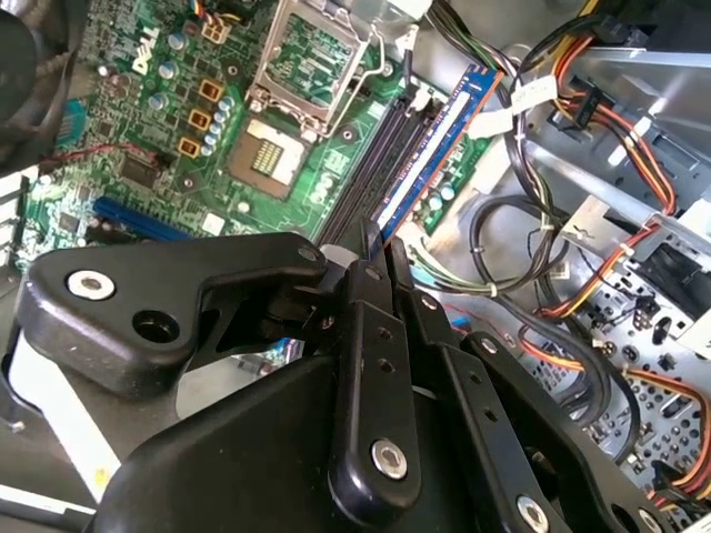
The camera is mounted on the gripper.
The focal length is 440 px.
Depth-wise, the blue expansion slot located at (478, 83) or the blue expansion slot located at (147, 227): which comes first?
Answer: The blue expansion slot located at (478, 83).
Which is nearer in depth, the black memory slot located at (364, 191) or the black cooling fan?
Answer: The black cooling fan.
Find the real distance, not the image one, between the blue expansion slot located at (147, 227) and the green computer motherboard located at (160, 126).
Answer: 65 mm.
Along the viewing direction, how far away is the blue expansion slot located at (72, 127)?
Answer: 260 mm.
